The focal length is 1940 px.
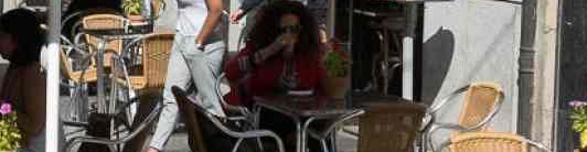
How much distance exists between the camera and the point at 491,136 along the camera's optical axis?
7.26 metres

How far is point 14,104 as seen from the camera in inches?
318

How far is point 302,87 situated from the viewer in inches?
354

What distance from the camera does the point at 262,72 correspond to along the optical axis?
908 cm

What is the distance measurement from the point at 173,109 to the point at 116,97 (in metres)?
1.92

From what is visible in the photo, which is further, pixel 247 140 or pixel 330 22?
pixel 330 22

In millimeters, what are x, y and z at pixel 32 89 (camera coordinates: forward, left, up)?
(8015, 1083, -57)

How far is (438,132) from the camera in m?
11.5

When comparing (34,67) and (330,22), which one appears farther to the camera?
(330,22)

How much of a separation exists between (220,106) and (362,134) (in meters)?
2.40

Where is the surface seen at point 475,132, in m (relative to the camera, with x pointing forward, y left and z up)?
(7.24, -0.67, -0.21)

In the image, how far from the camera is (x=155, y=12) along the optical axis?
1541 cm

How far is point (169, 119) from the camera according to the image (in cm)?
1071

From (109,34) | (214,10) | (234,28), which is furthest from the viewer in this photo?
(234,28)

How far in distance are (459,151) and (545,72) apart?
11.7ft

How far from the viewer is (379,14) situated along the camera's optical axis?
13.2 metres

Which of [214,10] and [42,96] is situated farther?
[214,10]

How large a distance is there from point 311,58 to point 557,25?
1994mm

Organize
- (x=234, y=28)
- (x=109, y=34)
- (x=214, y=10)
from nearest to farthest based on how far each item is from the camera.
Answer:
(x=214, y=10)
(x=109, y=34)
(x=234, y=28)

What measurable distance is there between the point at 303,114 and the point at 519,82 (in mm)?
2970

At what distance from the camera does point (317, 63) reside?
9.02m

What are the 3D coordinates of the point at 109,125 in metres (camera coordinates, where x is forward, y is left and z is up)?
(8.10, 0.77, -0.21)

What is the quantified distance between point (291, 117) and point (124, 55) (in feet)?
12.6
